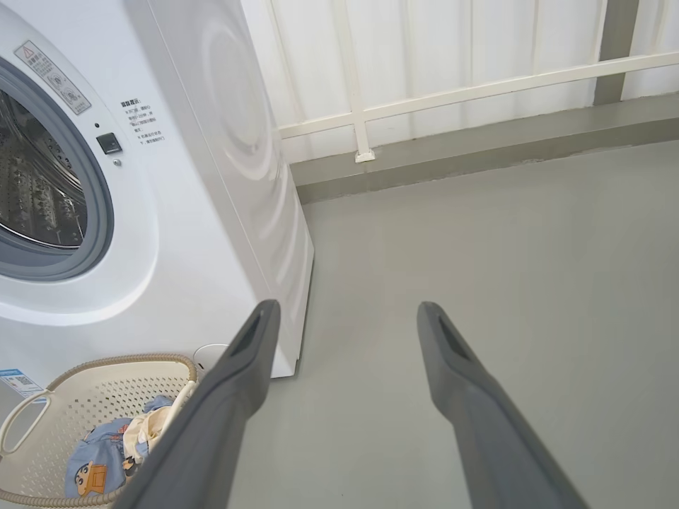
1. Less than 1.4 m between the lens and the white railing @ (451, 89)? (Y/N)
Y
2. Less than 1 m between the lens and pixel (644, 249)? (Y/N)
Y
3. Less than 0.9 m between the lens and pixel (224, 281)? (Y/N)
Y
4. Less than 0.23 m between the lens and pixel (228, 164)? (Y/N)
N
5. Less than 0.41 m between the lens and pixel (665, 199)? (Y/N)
N
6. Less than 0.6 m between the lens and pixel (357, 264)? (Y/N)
N
